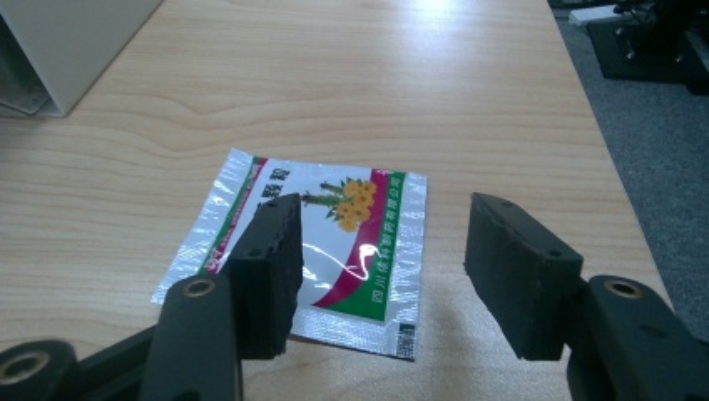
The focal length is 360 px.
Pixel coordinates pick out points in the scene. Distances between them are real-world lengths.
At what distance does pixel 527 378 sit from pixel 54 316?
0.161 metres

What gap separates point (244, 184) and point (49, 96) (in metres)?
0.118

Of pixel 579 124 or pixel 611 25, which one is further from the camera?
pixel 611 25

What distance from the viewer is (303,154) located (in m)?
0.165

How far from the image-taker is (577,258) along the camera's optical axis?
0.218 feet

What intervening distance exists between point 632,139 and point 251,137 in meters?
1.096

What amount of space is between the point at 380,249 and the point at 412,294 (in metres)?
0.019

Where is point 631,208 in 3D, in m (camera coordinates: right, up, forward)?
(0.114, -0.003, 0.148)

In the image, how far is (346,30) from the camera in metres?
0.219

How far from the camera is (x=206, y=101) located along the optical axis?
7.38 inches

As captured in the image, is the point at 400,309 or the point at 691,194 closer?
the point at 400,309

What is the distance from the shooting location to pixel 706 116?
0.976 m

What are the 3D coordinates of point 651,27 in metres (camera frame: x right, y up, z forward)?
(0.848, 0.493, 1.031)

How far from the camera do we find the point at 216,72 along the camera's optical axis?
200mm

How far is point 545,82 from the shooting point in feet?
0.620

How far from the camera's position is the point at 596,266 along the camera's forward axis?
5.28 inches

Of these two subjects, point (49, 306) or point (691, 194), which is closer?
point (49, 306)

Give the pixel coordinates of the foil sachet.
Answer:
(305, 254)
